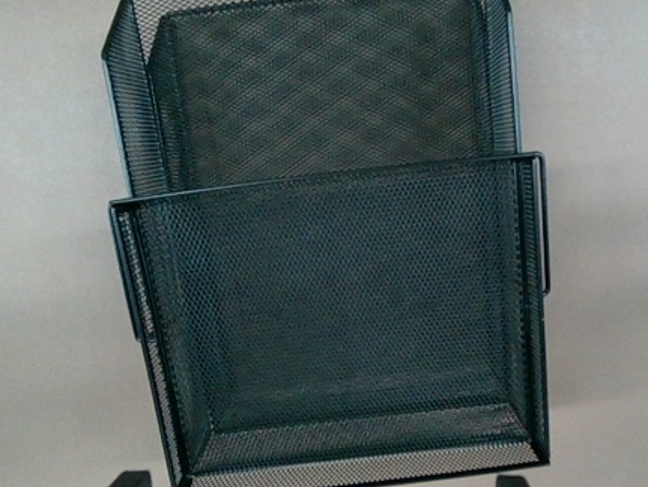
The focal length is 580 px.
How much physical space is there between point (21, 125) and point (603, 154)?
47.6 cm

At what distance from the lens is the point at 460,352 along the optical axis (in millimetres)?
485

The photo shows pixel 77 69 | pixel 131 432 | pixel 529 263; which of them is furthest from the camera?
pixel 131 432

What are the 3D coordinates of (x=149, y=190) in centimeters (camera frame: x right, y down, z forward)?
(-11.4, -3.5, 39.6)

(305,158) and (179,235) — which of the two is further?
(305,158)

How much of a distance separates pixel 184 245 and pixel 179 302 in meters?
0.044

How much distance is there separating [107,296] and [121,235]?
0.178 metres

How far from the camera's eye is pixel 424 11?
45.8 cm

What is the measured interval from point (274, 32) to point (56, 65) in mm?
176

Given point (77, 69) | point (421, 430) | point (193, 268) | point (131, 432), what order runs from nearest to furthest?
point (421, 430)
point (193, 268)
point (77, 69)
point (131, 432)

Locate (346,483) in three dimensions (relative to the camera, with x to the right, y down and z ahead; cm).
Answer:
(1.5, 15.4, 36.5)

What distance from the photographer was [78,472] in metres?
0.542

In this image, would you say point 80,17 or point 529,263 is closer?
point 529,263

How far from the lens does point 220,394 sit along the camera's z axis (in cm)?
49.0

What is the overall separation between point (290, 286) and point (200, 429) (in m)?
0.134

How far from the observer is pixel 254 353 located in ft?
1.644

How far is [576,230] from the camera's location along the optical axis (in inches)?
18.84

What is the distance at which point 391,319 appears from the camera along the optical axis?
48.4 cm

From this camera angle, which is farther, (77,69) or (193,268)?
(77,69)

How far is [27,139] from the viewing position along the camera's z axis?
19.54 inches

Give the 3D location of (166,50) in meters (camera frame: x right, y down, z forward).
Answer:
(-0.121, -0.149, 0.467)

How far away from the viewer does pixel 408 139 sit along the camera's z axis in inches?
18.70

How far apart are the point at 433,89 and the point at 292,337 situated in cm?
23.5
